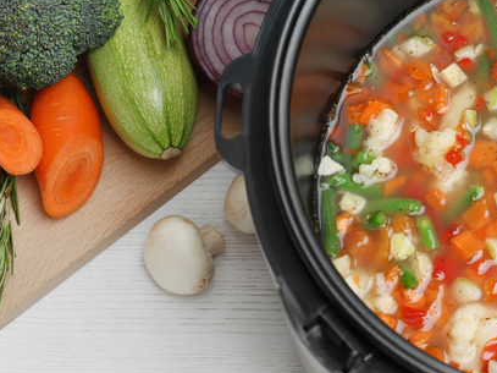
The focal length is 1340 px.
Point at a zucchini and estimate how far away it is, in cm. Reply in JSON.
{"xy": [143, 73], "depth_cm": 72.4}
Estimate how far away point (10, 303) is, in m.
0.717
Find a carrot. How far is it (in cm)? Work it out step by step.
Location: (67, 144)
Opposite edges: (66, 76), (67, 213)
Apparent size = sqrt((67 - 66)^2 + (213 - 76)^2) = 137 px
Actual size: about 7.4 cm
Depth = focal length * actual size / apparent size = 1340 * 7.4 / 137 = 72.4 cm
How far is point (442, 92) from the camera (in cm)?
69.6
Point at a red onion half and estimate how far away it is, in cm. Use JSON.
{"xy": [230, 20], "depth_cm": 74.2}
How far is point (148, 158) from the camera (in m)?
0.746
